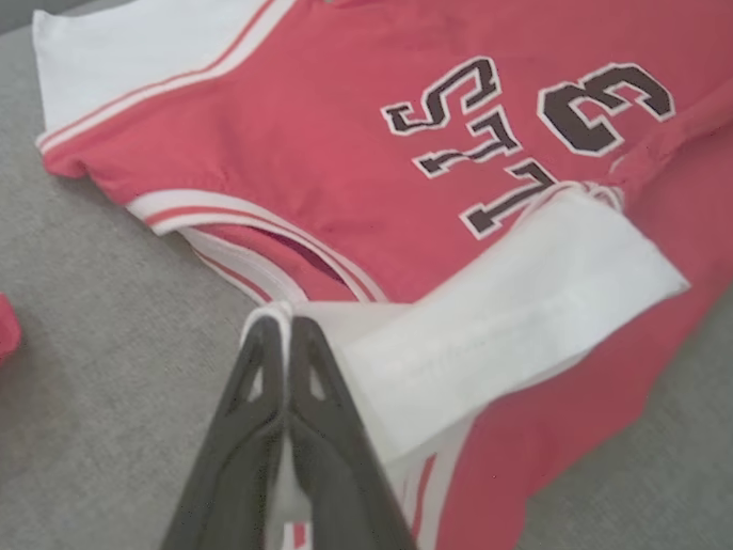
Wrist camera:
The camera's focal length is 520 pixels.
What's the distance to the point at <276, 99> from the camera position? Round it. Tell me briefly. It's about 24 cm away.
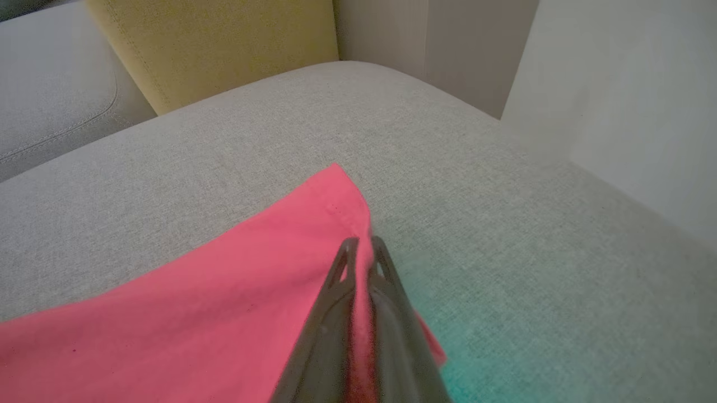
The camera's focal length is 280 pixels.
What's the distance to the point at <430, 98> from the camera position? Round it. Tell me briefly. It's about 25 cm away.
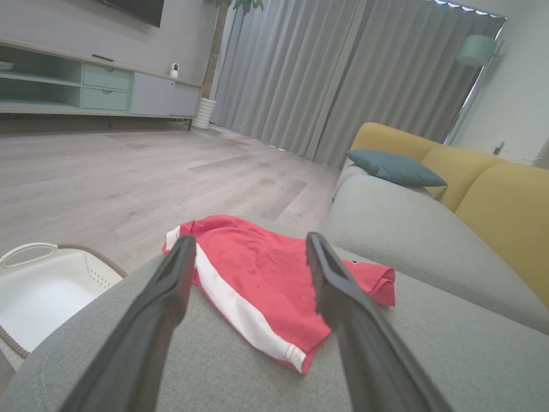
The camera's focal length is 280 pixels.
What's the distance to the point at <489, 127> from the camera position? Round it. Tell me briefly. It's about 247 cm away.
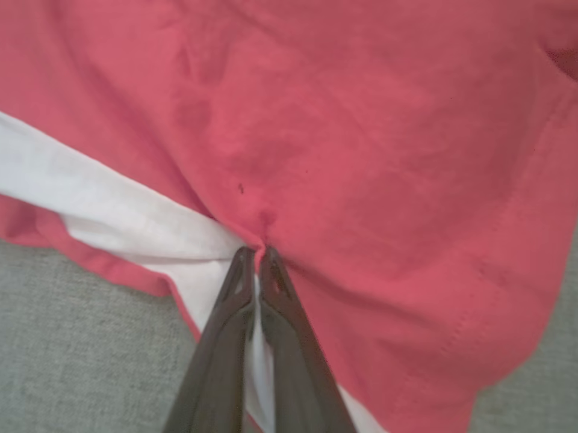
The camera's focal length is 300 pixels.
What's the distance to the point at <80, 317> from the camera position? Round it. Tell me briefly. It's about 9 cm away.
